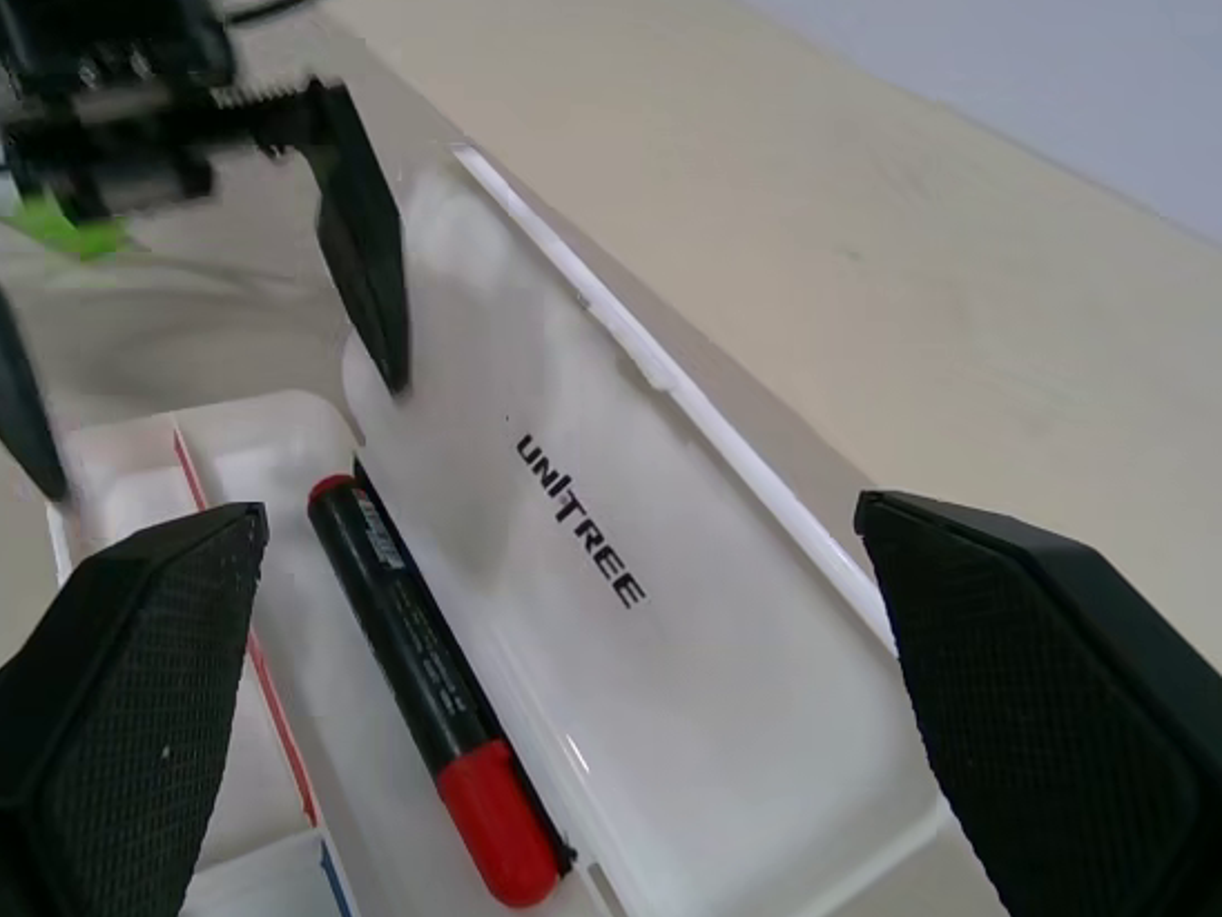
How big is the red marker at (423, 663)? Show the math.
Real size ≈ 12.2 cm
Opposite edges: (335, 476), (536, 902)
Apparent size = √((536 - 335)² + (902 - 476)²) = 471 px
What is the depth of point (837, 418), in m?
0.345
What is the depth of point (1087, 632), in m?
0.065
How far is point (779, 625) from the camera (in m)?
0.154
